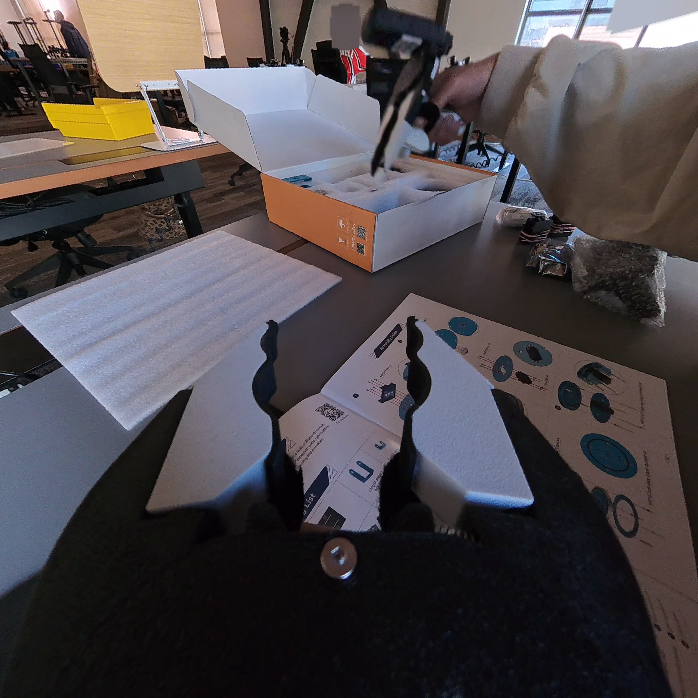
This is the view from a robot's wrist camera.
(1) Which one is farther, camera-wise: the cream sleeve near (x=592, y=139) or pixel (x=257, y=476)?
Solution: The cream sleeve near (x=592, y=139).
